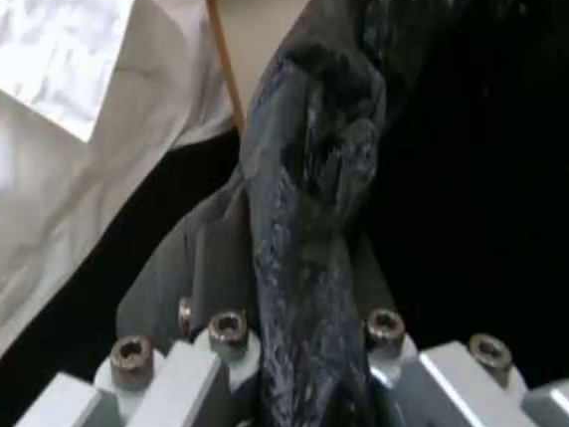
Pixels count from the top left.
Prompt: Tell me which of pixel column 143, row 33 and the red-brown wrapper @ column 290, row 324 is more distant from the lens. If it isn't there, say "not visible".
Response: not visible

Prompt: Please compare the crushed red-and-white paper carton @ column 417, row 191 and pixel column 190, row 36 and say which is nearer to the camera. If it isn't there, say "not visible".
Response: not visible

